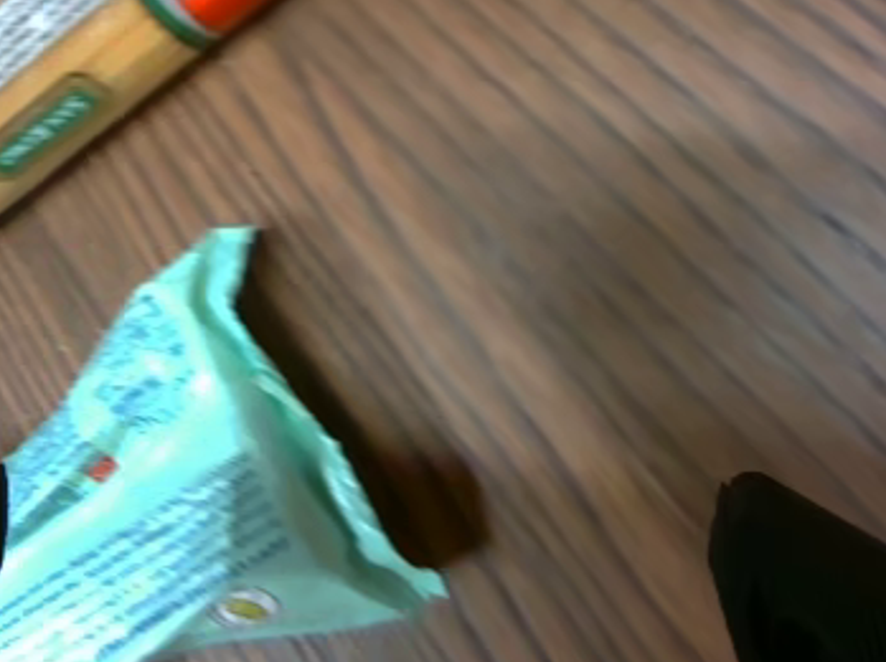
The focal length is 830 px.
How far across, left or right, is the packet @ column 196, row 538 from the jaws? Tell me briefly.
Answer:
My estimate is 0.027 m left.
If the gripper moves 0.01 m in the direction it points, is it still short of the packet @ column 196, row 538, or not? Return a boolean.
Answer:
true
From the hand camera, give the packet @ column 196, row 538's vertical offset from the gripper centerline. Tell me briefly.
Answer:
Go 0.036 m down.
